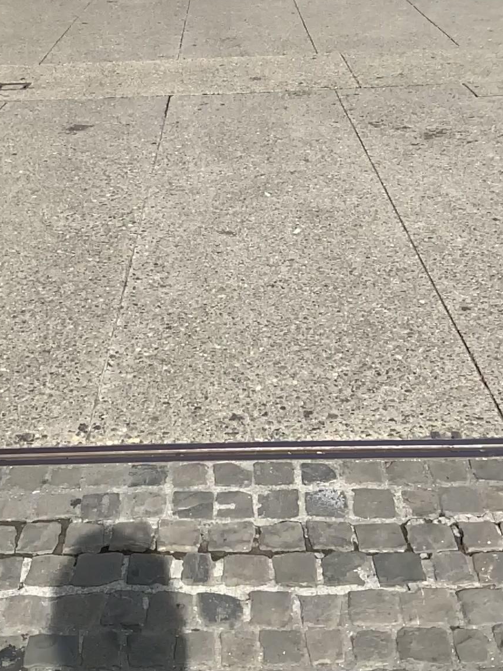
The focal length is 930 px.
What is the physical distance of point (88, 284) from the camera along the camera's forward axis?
3517 mm

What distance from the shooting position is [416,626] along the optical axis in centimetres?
197

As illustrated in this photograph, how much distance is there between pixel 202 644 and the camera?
1924mm

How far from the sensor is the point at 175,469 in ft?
8.06

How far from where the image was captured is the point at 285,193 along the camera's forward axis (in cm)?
446

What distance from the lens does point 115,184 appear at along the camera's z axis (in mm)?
4618

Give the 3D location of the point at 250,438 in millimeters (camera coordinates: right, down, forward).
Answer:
(-4, 278, 2586)

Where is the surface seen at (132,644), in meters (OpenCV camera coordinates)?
(-0.24, 0.61, 1.92)

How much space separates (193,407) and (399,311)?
92cm

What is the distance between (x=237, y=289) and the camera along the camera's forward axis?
3.47 meters

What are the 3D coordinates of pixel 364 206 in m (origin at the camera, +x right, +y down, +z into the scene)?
(0.52, -0.59, 4.26)

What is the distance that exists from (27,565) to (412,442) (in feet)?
3.45

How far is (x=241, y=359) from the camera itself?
9.78 ft

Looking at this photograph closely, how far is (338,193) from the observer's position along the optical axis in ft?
14.5
